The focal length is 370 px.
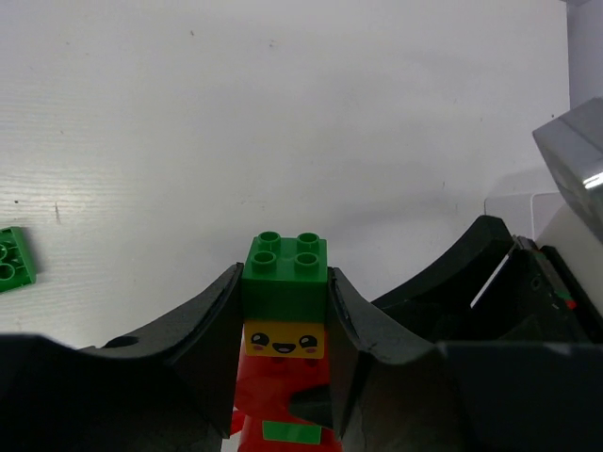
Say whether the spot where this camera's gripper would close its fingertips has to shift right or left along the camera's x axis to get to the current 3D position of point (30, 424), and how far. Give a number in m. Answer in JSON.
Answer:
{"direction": "left", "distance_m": 0.021}

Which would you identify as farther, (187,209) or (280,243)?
(187,209)

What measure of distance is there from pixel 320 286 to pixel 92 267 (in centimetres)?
27.1

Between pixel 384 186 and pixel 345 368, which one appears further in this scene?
pixel 384 186

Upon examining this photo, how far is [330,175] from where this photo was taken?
418mm

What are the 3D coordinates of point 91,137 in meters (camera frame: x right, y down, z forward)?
(-0.183, -0.081, 0.322)

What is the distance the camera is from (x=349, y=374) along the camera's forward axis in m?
0.073

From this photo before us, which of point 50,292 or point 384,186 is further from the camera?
point 384,186

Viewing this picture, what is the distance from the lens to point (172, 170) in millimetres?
350

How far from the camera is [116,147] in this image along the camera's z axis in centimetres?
33.0

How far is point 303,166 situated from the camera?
40.5 cm

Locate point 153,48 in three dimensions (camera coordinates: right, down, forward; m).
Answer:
(-0.138, -0.168, 0.342)

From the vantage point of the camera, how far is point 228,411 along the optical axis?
11.1cm

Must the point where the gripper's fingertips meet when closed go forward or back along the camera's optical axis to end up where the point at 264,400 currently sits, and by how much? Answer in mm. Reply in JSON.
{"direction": "forward", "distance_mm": 27}

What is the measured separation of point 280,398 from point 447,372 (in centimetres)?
15.9

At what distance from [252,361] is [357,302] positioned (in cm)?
8.5

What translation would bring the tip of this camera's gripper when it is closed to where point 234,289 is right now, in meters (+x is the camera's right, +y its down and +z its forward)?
(-0.015, 0.002, -0.032)

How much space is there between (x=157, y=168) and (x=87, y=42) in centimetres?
12.2

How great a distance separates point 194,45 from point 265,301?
0.317m

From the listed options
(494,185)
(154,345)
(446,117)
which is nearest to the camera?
(154,345)

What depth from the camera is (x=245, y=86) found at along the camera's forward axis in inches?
14.87

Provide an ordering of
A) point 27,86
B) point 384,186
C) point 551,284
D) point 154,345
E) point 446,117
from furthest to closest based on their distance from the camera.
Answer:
1. point 446,117
2. point 384,186
3. point 27,86
4. point 551,284
5. point 154,345

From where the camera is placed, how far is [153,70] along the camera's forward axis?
1.122 feet

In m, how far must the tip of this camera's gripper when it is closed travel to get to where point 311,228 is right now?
0.261

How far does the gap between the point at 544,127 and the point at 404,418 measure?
0.418ft

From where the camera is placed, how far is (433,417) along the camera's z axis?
0.036 metres

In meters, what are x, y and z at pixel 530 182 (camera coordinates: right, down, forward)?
(0.354, -0.071, 0.561)
